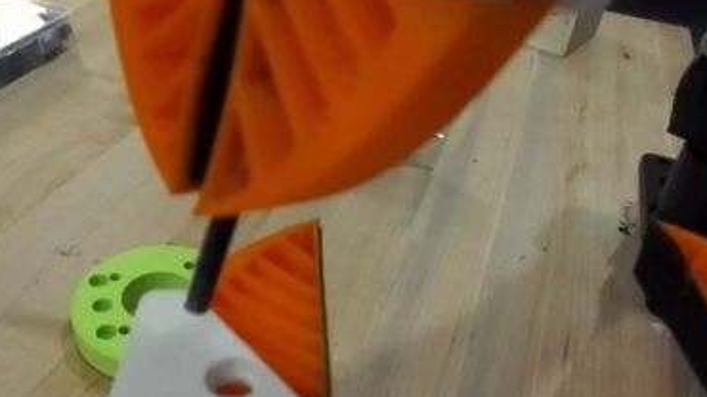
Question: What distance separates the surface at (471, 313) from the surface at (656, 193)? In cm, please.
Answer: 22.6 centimetres

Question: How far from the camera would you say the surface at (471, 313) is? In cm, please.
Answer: 44.5 centimetres

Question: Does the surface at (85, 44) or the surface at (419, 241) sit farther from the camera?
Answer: The surface at (85, 44)

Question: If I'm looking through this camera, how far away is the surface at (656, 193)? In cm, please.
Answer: 57.4 centimetres

